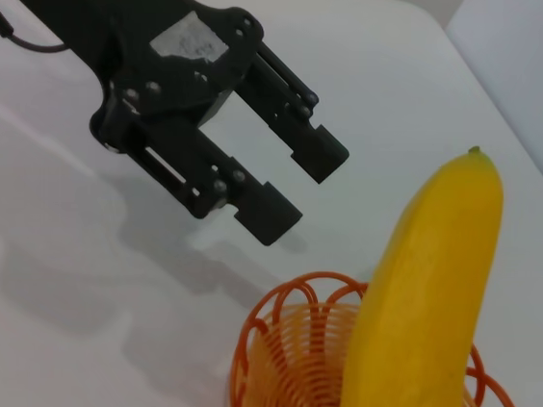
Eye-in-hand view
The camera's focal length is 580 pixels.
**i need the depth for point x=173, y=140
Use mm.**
About 185 mm from the camera.

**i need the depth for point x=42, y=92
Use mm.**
About 339 mm from the camera.

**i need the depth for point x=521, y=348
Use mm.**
About 334 mm from the camera.

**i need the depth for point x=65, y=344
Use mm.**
About 242 mm from the camera.

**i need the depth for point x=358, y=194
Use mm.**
About 376 mm from the camera.

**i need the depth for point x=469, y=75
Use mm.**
About 550 mm from the camera.

